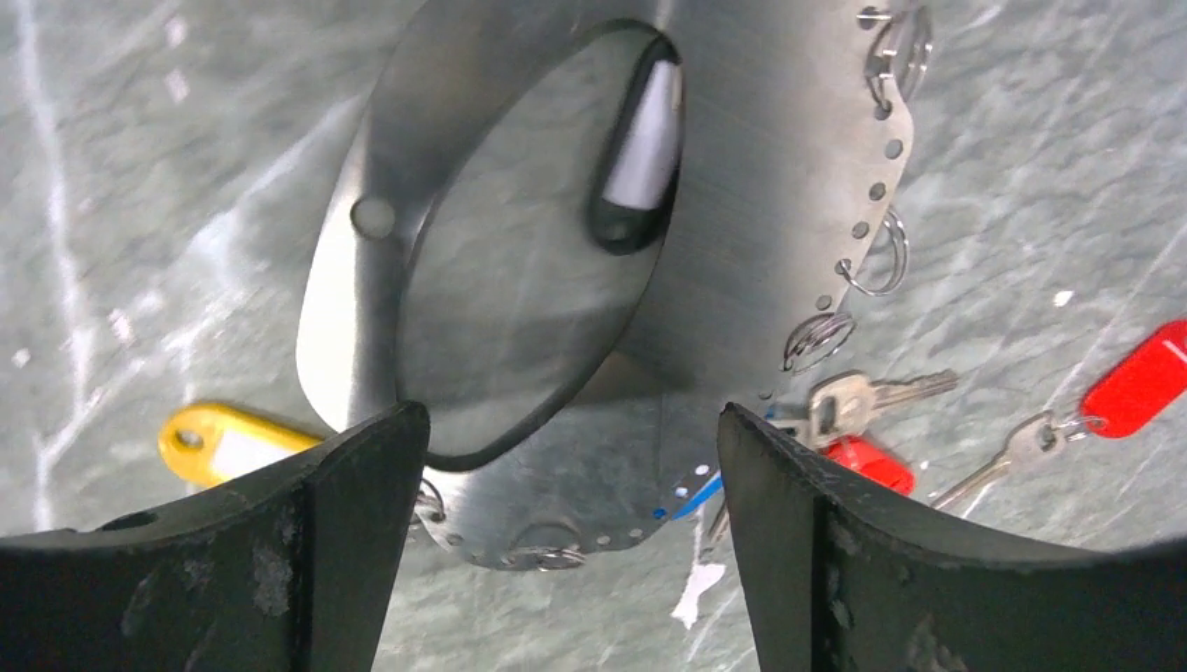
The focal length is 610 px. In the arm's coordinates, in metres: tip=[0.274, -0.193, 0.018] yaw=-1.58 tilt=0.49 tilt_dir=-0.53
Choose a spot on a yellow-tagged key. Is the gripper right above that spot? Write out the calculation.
Yellow-tagged key: at (216, 441)
Going straight down, the gripper lands at: (560, 392)
Offset right in the image: about -0.082 m
Offset up in the image: about -0.003 m
Image right, in the arm's axes = (cos(yaw), sin(yaw)) = (cos(-1.58), sin(-1.58)) = (-0.009, -1.000)
Image up, in the arm's axes = (-sin(yaw), cos(yaw)) = (1.000, -0.009)
Move = offset right * image right + offset up * image up = -0.082 * (-0.009, -1.000) + (-0.003) * (1.000, -0.009) = (-0.002, 0.082) m
Target = tip + move = (0.274, -0.193) + (-0.002, 0.082) = (0.272, -0.111) m
Distance to move = sqrt((-0.002)^2 + 0.082^2) = 0.082 m
Lined up (within 0.02 m)? 0.082 >= 0.02, so no
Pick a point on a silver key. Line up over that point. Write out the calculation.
Silver key: at (1036, 441)
Going straight down, the gripper lands at: (560, 392)
Offset right in the image: about 0.175 m
Offset up in the image: about -0.046 m
Image right, in the arm's axes = (cos(yaw), sin(yaw)) = (cos(-1.58), sin(-1.58)) = (-0.009, -1.000)
Image up, in the arm's axes = (-sin(yaw), cos(yaw)) = (1.000, -0.009)
Move = offset right * image right + offset up * image up = 0.175 * (-0.009, -1.000) + (-0.046) * (1.000, -0.009) = (-0.048, -0.175) m
Target = tip + move = (0.274, -0.193) + (-0.048, -0.175) = (0.226, -0.368) m
Distance to move = sqrt((-0.048)^2 + (-0.175)^2) = 0.181 m
Lined up to begin with (within 0.02 m)? 0.181 >= 0.02, so no
